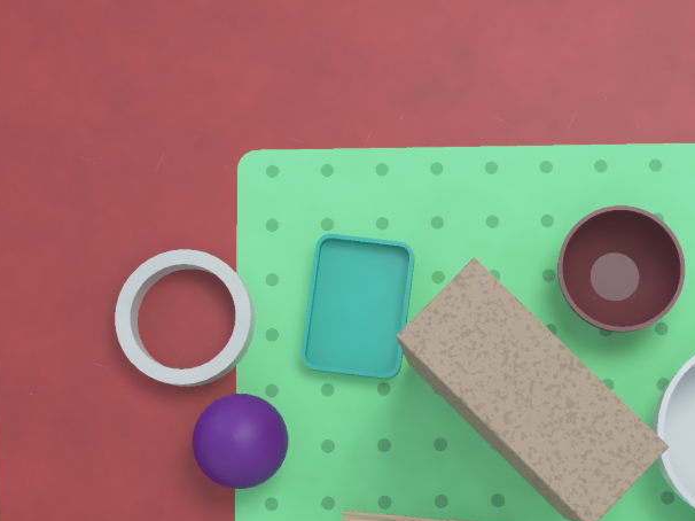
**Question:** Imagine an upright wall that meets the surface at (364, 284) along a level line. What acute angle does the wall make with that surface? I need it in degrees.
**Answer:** 90

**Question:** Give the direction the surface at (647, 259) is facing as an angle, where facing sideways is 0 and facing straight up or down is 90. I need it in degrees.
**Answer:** 49

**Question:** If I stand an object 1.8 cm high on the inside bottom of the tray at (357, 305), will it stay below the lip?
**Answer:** No.

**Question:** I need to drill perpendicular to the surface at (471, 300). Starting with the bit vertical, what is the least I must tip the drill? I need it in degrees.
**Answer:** 0

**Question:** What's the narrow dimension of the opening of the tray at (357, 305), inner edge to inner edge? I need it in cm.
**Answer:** 6.6

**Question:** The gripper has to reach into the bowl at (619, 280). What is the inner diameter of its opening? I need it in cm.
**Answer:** 8.3

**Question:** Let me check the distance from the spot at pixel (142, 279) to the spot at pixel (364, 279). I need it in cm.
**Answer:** 15.9

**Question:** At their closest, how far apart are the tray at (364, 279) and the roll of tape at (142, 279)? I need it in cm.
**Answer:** 3.8

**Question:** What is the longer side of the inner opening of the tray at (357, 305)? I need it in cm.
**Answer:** 9.4

